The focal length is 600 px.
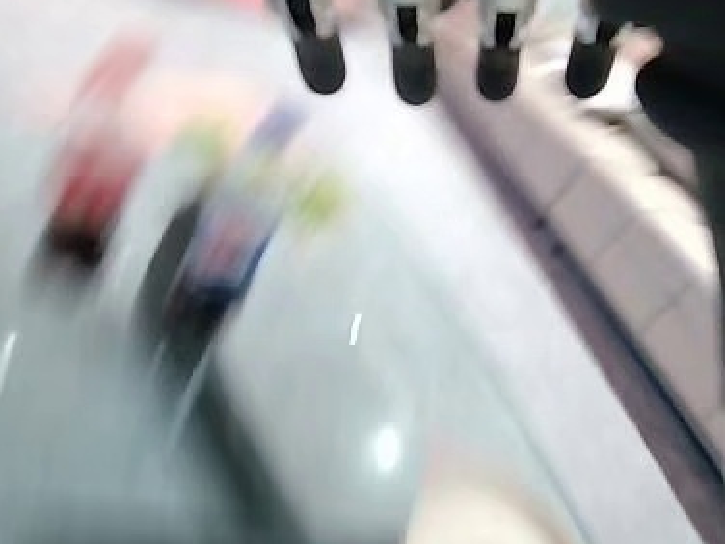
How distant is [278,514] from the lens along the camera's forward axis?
1.509 feet

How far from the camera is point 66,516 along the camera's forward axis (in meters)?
0.396

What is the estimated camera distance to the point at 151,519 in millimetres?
417

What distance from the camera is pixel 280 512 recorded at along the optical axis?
1.515 ft

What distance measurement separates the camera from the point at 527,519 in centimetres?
51.8

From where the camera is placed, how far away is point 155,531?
16.24 inches

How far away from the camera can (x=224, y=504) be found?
444 millimetres

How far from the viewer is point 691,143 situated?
0.055m

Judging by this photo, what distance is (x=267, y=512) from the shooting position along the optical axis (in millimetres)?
457
